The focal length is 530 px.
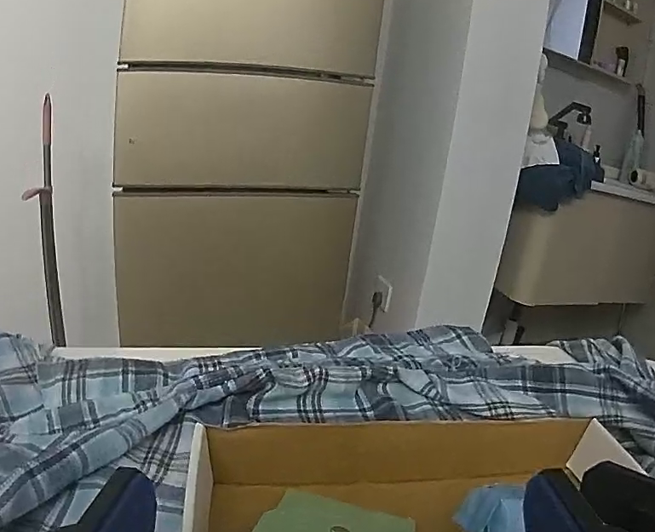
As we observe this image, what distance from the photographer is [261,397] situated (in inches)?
13.15

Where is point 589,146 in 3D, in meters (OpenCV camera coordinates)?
(1.059, -0.514, 1.916)

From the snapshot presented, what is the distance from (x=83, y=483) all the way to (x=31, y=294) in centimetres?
144.2

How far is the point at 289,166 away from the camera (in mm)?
1073

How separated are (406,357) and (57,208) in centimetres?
133.0

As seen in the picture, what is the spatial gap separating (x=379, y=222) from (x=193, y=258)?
2.369ft

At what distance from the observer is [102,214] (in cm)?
144.2

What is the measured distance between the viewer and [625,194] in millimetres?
1460

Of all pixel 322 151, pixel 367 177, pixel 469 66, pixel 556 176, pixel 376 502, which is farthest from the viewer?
pixel 367 177

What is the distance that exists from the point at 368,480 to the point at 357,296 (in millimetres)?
1510

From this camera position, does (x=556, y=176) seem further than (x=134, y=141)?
Yes

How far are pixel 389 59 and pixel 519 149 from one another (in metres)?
0.51

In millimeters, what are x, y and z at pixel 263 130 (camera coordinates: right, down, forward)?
(-129, -275, 1031)

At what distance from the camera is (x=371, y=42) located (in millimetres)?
1029

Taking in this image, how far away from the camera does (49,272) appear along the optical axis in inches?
44.74

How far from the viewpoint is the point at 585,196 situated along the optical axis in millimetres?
1402

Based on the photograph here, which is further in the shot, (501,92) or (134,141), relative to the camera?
(501,92)

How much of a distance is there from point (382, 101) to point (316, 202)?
64.7 centimetres

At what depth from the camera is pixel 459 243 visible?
4.510ft

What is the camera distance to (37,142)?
4.285 feet

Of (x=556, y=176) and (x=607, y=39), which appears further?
(x=607, y=39)

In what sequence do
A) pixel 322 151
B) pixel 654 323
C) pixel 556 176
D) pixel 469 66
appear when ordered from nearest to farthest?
pixel 322 151 < pixel 469 66 < pixel 556 176 < pixel 654 323

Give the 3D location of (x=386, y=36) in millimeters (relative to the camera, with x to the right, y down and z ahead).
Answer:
(182, -745, 1566)
